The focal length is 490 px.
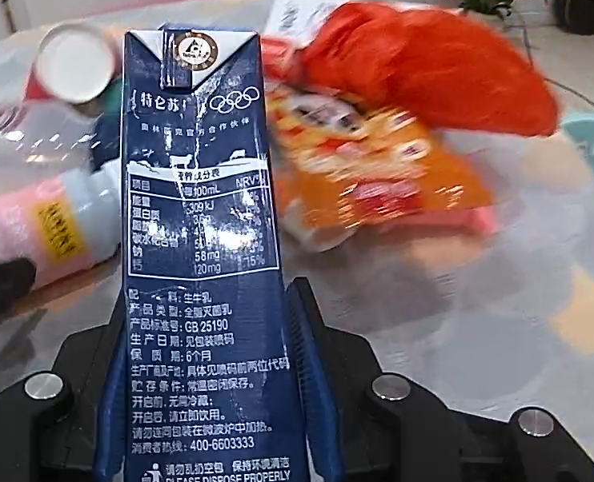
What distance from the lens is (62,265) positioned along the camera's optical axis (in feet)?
0.653

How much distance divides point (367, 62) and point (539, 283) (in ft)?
0.431

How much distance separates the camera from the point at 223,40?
0.368 ft

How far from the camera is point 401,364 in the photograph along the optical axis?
19.3cm

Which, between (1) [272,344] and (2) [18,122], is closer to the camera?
(1) [272,344]

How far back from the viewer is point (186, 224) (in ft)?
0.320

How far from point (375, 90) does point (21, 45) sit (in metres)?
0.377

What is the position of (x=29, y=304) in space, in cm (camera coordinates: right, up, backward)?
(-12.4, -3.4, -20.7)

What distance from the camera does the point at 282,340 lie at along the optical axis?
97 millimetres

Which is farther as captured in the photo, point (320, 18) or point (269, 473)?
point (320, 18)

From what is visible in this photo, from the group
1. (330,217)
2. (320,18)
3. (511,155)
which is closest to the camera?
(330,217)

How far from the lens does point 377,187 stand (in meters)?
0.158

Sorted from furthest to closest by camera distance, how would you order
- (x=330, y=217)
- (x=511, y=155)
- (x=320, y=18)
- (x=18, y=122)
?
1. (x=320, y=18)
2. (x=511, y=155)
3. (x=18, y=122)
4. (x=330, y=217)

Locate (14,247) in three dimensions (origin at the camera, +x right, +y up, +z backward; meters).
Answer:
(-0.118, -0.005, -0.184)

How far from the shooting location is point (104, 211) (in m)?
0.206

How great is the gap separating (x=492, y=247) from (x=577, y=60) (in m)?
2.243

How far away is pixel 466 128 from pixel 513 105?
29 millimetres

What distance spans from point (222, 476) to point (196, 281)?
4.0 centimetres

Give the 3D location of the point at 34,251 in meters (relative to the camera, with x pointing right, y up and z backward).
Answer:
(-0.110, -0.007, -0.188)

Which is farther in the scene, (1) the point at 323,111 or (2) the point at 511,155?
(2) the point at 511,155

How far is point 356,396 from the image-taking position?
82 millimetres

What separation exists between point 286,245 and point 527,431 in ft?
0.561

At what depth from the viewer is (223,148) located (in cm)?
10.4
